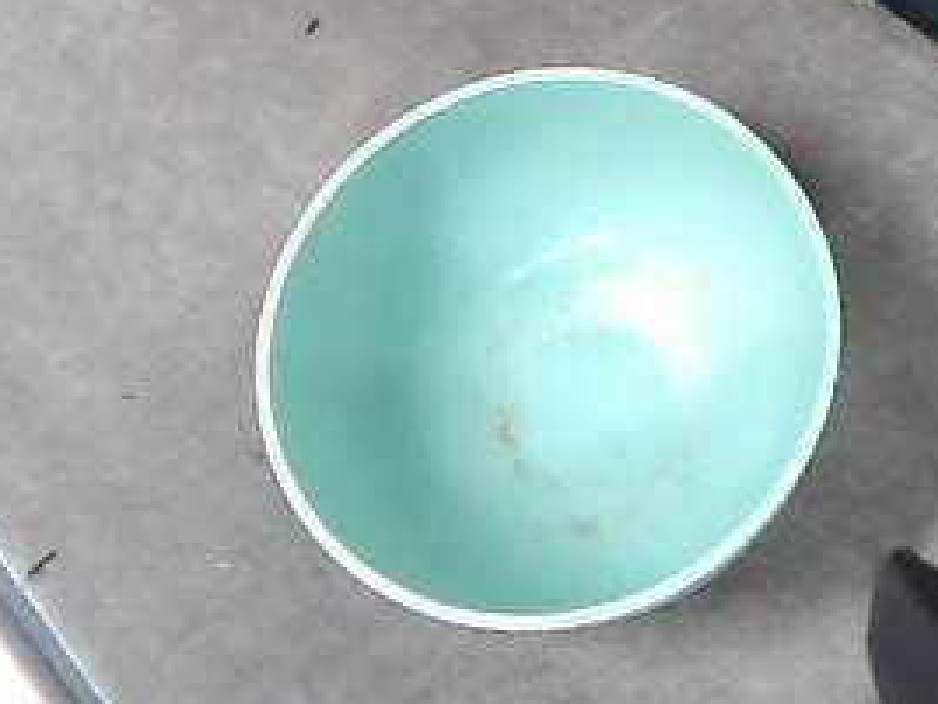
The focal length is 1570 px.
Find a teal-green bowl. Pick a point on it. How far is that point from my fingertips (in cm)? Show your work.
Where the fingertips would meet: at (415, 608), depth ≈ 12.3 cm
Teal-green bowl: at (551, 330), depth ≈ 37.0 cm
Forward = object depth - fingertip depth = 37.0 - 12.3 = 24.7 cm
Right of the fingertips ≈ 3.4 cm
Down from the fingertips ≈ -0.6 cm
Distance = √(forward² + right² + down²) = √(24.7² + 3.4² + (-0.6)²) = 24.9 cm
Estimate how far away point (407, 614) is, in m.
0.360
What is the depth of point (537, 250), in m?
0.367
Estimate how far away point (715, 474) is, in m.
0.341
